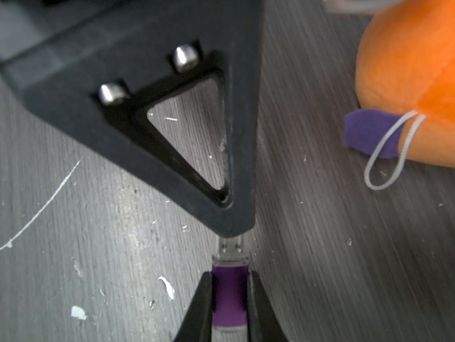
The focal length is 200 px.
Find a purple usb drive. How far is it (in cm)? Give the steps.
Position in the image: (229, 298)
Endpoints: (213, 283), (246, 283)
Apparent size = 246 - 213 = 33 px
Actual size: about 1.5 cm
Distance = focal length * actual size / apparent size = 200 * 1.5 / 33 = 9.1 cm
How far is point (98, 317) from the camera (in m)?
0.13
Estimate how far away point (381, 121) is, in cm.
10.1
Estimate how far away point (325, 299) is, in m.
0.13
